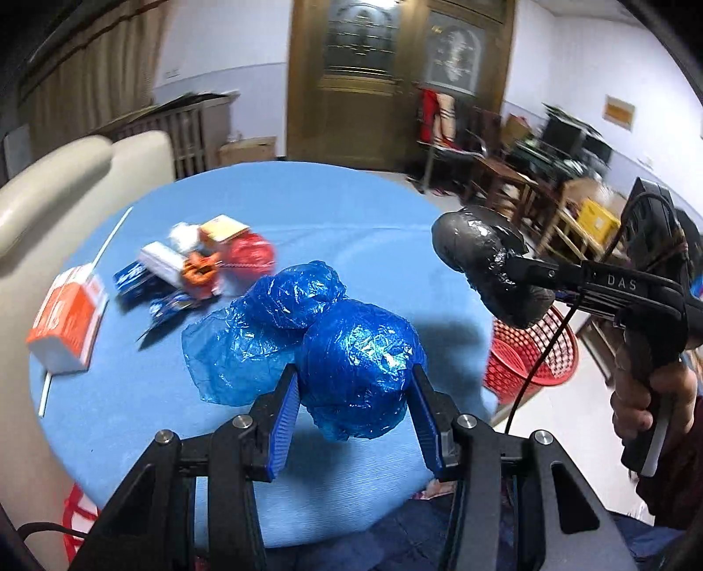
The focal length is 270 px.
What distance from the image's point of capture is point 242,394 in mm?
129

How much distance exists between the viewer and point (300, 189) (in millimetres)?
592

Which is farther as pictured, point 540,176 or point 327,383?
point 540,176

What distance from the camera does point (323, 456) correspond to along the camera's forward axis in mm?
208

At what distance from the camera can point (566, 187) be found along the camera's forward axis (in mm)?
1218

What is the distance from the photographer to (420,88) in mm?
1931

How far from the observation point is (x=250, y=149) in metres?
1.868

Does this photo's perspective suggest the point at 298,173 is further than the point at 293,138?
No

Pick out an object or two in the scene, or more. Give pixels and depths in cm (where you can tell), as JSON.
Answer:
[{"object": "black bag", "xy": [488, 268], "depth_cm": 15.6}, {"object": "crumpled blue plastic bag", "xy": [352, 352], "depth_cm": 10.2}, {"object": "orange carton", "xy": [66, 325]}, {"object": "round blue table", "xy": [352, 211], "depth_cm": 52.6}, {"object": "white straw", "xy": [110, 237]}, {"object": "red-filled clear container", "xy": [251, 255]}]

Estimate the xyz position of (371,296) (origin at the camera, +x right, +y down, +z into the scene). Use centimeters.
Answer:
(2.7, -0.7, 35.2)

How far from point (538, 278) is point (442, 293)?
10.23 inches

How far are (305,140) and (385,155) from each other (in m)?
0.827

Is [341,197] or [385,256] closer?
[385,256]

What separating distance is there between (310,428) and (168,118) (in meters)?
2.311

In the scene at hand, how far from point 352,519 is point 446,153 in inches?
91.32

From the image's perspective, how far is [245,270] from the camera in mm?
314

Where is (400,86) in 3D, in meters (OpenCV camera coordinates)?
(0.472, -2.048, 1.926)

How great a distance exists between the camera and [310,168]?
0.714m
